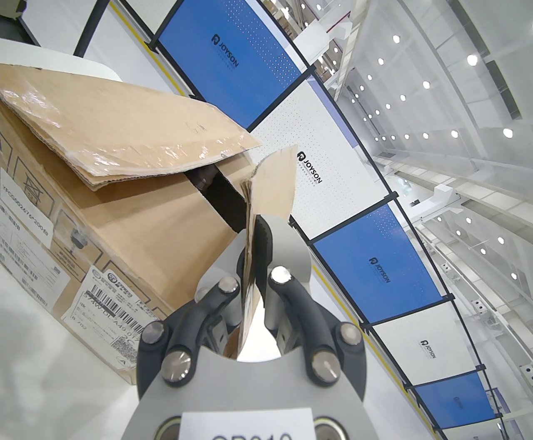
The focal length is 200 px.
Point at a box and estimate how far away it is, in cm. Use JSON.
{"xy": [108, 234], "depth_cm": 11.2}
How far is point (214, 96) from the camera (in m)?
2.265
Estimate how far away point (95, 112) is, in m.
0.135
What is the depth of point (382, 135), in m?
6.538
